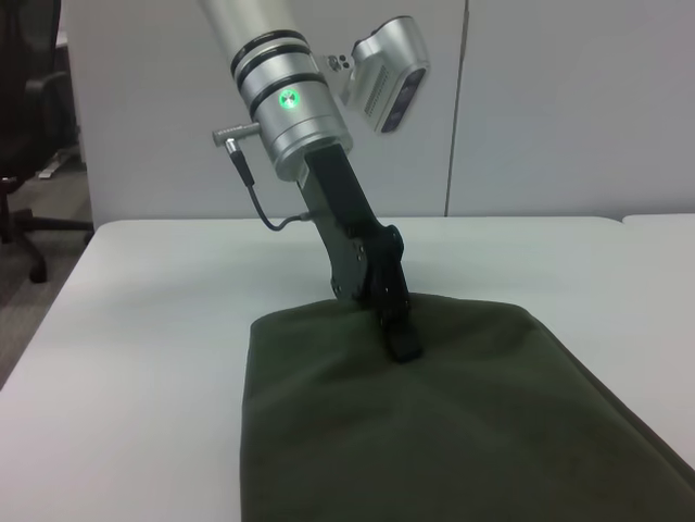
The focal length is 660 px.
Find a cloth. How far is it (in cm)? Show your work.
Location: (493, 429)
Edges: (243, 408), (627, 408)
Span in pixels = 627 − 243 = 384 px
Physical span ≈ 23.5 cm
Distance from the camera = focal length × physical span ÷ span in pixels = 660 × 23.5 ÷ 384 = 40.4 cm
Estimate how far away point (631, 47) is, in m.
0.77
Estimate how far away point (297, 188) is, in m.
0.76
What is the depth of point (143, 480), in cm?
35.1
